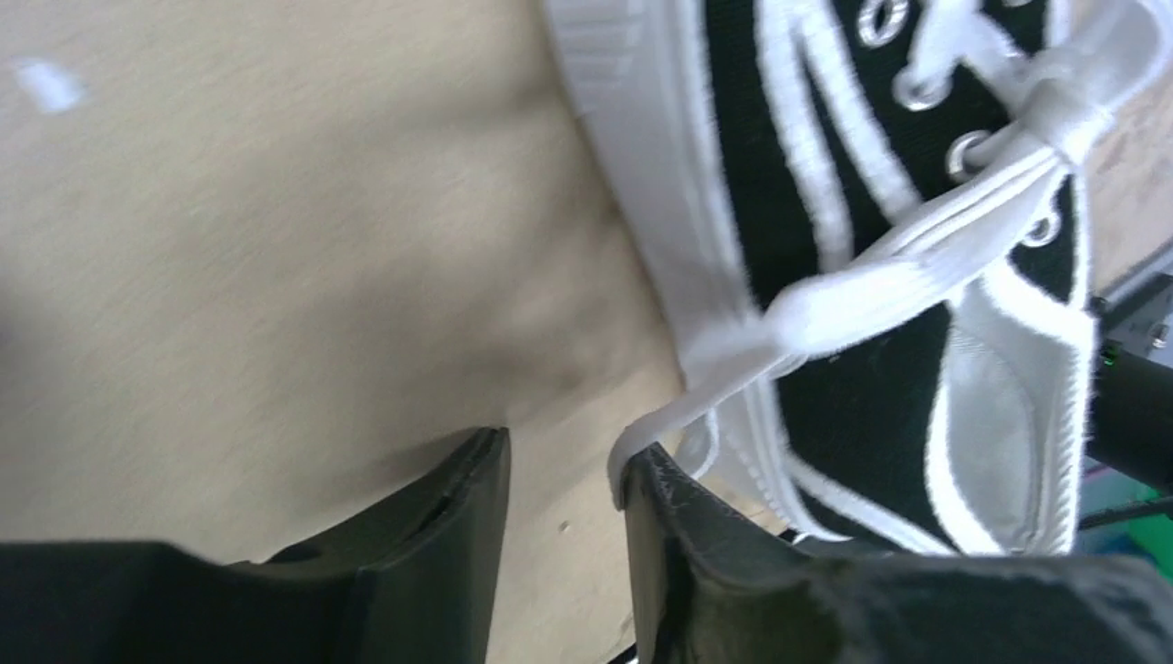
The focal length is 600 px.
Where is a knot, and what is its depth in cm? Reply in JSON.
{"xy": [1064, 118], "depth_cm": 9.7}
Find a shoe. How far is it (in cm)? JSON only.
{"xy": [844, 141], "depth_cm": 9.8}
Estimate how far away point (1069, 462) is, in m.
0.142
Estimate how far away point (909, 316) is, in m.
0.099
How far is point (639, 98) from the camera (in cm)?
10.6
